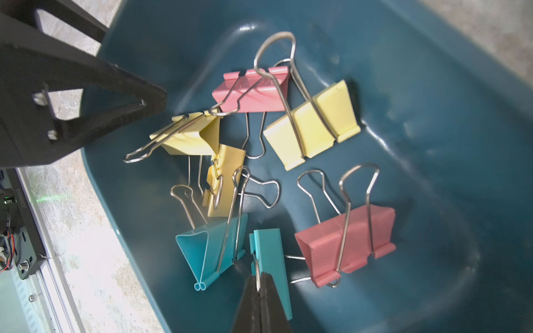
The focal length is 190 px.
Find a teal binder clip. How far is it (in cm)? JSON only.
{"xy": [211, 244], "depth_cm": 11.4}
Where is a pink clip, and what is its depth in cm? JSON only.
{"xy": [261, 100], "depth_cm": 12.4}
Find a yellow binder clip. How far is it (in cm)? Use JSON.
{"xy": [321, 123], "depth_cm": 10.9}
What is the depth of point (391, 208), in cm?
10.7
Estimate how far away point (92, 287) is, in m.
0.24
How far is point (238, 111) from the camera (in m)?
0.14
